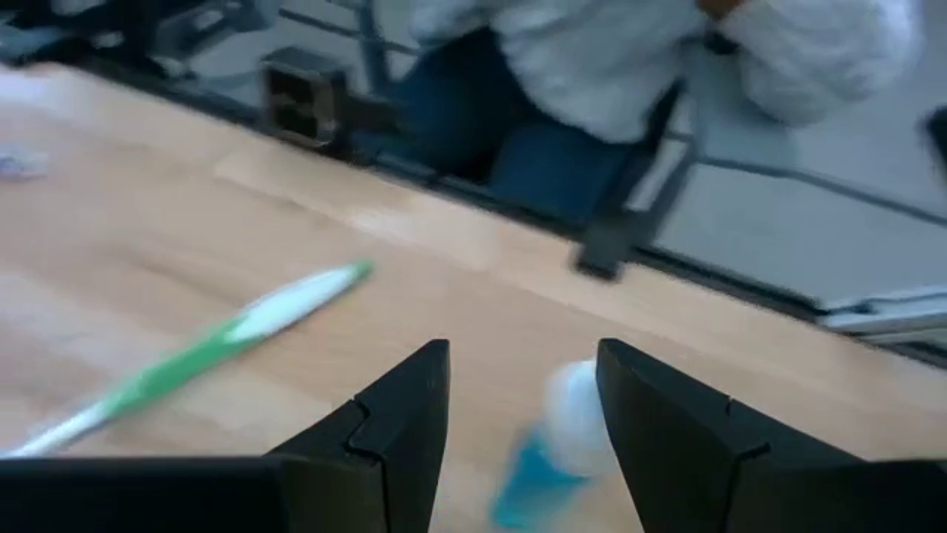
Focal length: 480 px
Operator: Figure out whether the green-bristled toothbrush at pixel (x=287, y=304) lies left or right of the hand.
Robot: To grasp the green-bristled toothbrush at pixel (x=287, y=304), the jaws have to slide left.
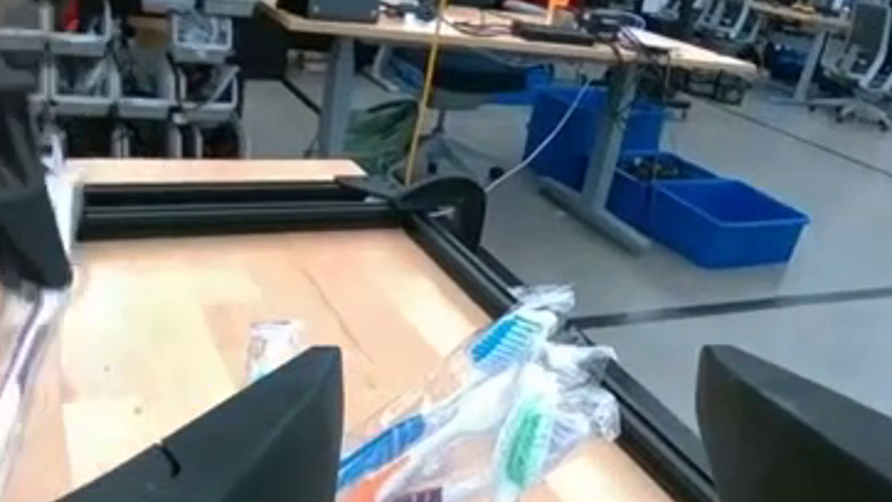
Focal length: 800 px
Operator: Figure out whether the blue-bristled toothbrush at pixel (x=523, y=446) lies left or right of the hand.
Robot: To grasp the blue-bristled toothbrush at pixel (x=523, y=446), the jaws have to slide right.
